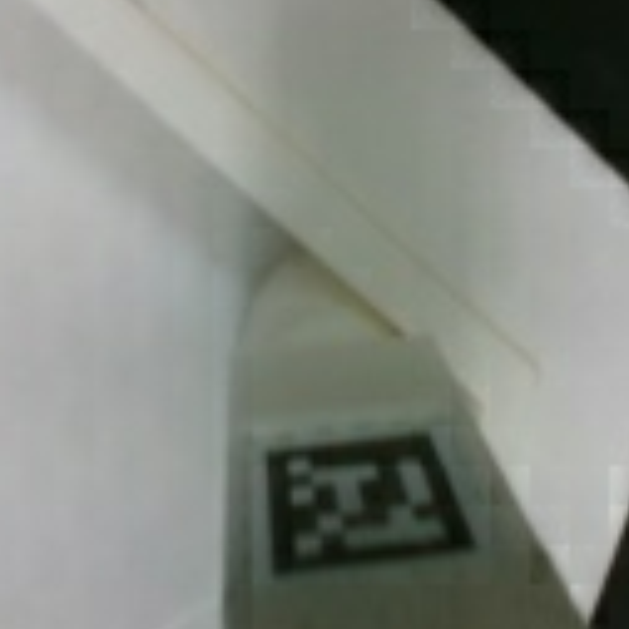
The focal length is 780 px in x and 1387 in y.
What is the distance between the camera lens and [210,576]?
0.15 m

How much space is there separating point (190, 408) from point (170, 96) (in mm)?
44

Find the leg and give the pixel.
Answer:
(408, 586)

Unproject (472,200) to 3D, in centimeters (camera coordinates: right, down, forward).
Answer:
(2.4, -1.0, 11.8)

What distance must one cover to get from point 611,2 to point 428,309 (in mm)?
53

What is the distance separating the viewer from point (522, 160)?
0.12 meters

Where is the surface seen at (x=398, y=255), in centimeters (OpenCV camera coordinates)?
(1.3, -0.5, 11.9)

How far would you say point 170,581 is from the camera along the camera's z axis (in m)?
0.15

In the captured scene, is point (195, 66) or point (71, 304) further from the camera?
point (71, 304)

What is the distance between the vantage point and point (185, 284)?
0.14m

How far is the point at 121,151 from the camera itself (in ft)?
0.46

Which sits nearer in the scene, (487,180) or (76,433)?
(487,180)

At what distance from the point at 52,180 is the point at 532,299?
8.4 centimetres

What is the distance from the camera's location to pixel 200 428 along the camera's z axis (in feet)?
0.49

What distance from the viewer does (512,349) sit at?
0.400ft

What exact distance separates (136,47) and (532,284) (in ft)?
0.21

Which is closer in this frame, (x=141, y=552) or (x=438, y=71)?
(x=438, y=71)

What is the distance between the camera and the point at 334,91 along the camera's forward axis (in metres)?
0.12
